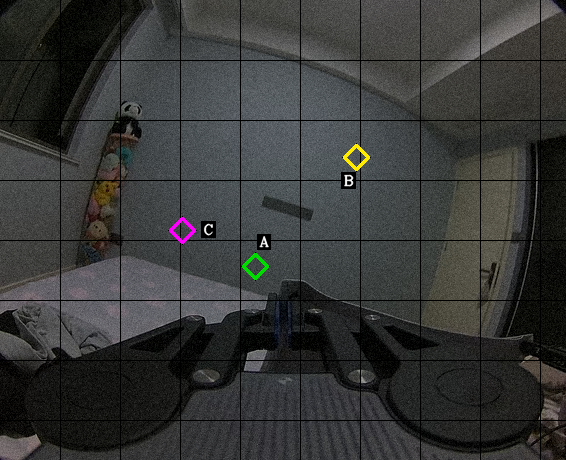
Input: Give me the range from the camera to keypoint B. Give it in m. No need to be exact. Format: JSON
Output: {"result_m": 2.1}
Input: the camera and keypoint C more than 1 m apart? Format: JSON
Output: {"result": true}
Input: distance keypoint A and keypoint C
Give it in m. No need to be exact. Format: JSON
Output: {"result_m": 0.6}
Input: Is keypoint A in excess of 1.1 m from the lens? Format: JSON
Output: {"result": true}
